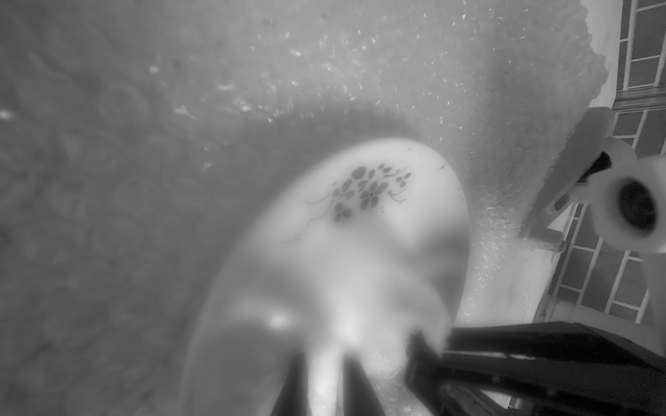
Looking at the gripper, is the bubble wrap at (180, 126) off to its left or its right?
Left
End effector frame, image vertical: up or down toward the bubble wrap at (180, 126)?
Up
